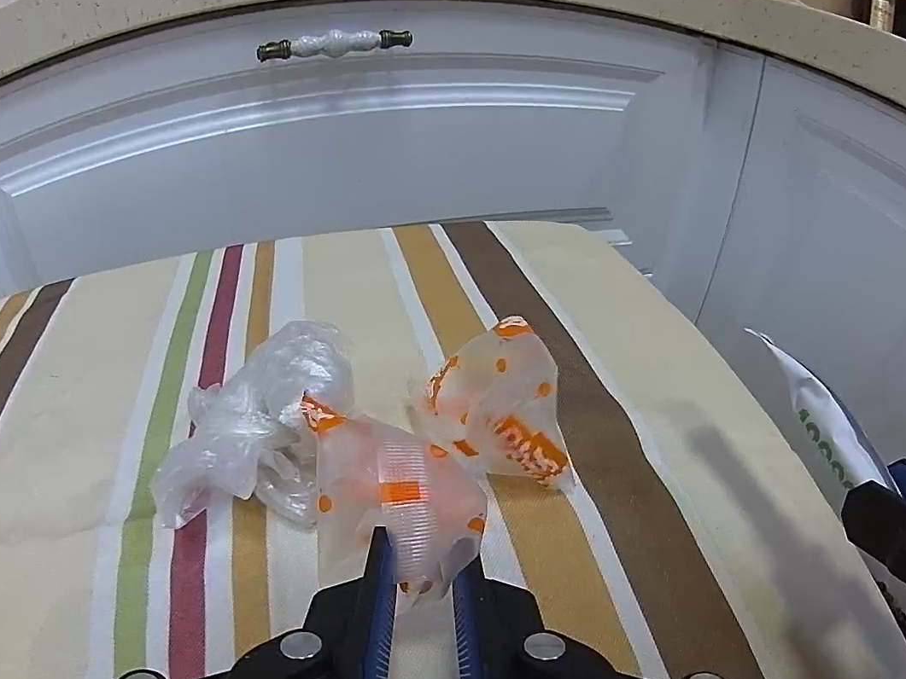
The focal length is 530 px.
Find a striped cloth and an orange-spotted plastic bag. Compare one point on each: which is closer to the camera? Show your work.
Striped cloth: at (4, 510), depth: about 16.2 cm
Orange-spotted plastic bag: at (374, 475), depth: about 12.2 cm
Depths: 12.2 < 16.2
Closer to the camera: orange-spotted plastic bag
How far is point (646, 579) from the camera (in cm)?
14.9
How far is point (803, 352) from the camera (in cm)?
45.0
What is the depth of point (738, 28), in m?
0.358
